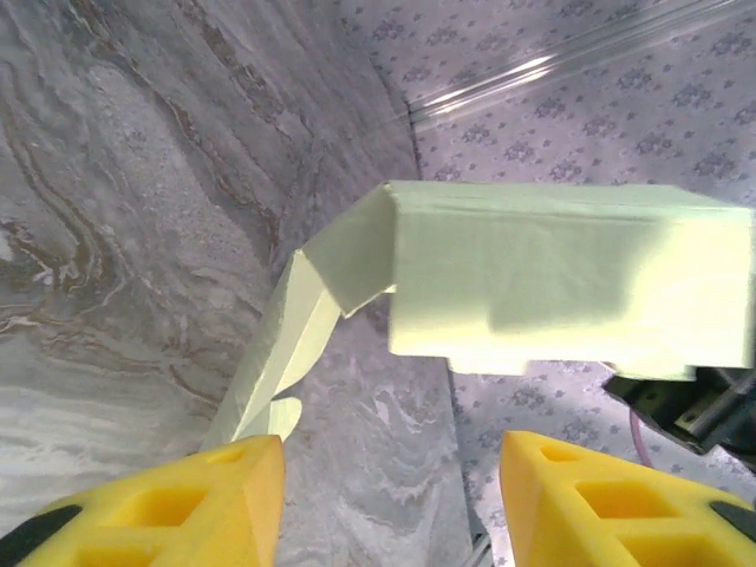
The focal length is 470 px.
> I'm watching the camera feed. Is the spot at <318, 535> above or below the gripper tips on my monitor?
In the 2D image, the spot at <318, 535> is below the gripper tips.
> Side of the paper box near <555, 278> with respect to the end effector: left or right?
Confirmed: right.
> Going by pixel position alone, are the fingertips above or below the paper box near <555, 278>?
In the picture, the fingertips are below the paper box near <555, 278>.
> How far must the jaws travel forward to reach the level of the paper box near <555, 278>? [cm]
Close to 4.0 centimetres.
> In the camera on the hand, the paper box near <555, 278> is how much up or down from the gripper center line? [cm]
Approximately 2.2 centimetres up.
